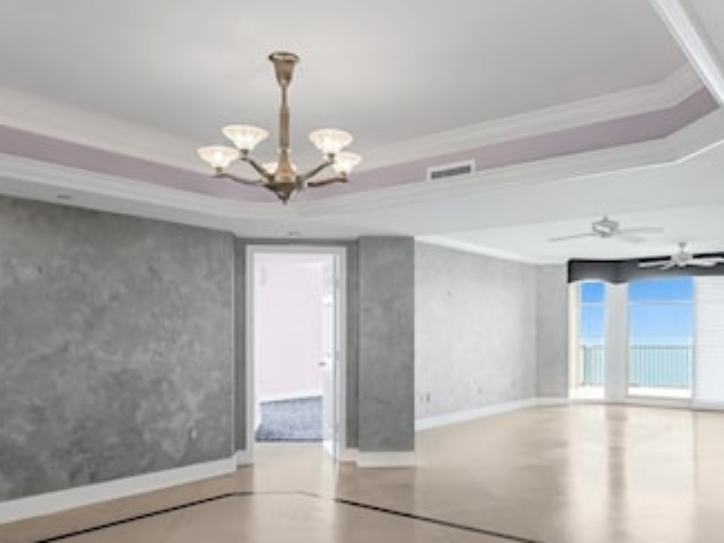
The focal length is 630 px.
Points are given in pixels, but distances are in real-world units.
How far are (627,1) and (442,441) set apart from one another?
238 inches

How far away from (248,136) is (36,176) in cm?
213

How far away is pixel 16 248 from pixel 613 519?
5031mm

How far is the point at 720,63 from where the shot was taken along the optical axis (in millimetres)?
2477

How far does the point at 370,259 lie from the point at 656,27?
4003 mm

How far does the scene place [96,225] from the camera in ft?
18.1

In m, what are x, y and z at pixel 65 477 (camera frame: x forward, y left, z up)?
(5.11, 2.42, -1.71)

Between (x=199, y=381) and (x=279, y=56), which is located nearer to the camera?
(x=279, y=56)

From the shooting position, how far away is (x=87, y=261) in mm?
5442

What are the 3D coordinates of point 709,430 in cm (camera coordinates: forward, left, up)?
(840, -494, -227)

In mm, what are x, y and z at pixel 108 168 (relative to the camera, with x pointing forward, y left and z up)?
(4930, 1892, 746)

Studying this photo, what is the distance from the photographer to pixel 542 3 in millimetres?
2969

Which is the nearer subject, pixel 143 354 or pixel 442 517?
pixel 442 517

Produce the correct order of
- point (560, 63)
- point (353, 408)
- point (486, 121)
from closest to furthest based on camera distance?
1. point (560, 63)
2. point (486, 121)
3. point (353, 408)

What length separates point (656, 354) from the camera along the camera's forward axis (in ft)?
40.1

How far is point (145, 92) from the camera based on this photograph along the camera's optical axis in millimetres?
4126

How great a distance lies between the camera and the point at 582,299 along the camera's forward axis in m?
12.2

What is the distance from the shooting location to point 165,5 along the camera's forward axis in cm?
309

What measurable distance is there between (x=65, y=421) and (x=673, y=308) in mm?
10381

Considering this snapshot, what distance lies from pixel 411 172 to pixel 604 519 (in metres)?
3.09

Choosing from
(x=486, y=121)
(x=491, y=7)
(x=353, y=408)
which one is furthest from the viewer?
(x=353, y=408)

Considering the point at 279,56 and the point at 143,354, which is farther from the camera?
the point at 143,354

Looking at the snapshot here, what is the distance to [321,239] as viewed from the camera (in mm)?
6892
